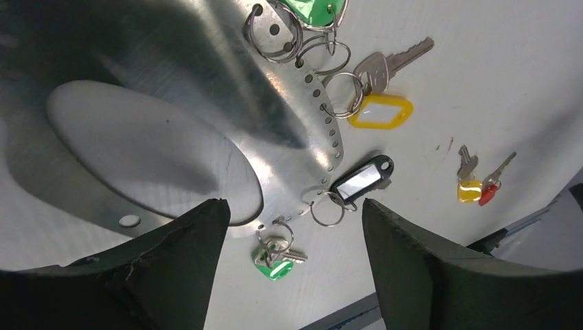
[request] If I exchange the positions of the red key at (489, 192) and the green tag at (310, 17), which way does the red key at (489, 192) travel in this photo, left or right?
[reply] Left
[request] A laser rangefinder at the camera fires one pulse that strikes both the red key at (489, 192) and the green tag at (310, 17). Does the reflection off the red key at (489, 192) come back later?
[reply] Yes
[request] A cursor meant for the red key at (489, 192) was placed on the green tag at (310, 17) by mistake. Which direction, as seen in this photo, corrects it: right or left?
[reply] Right
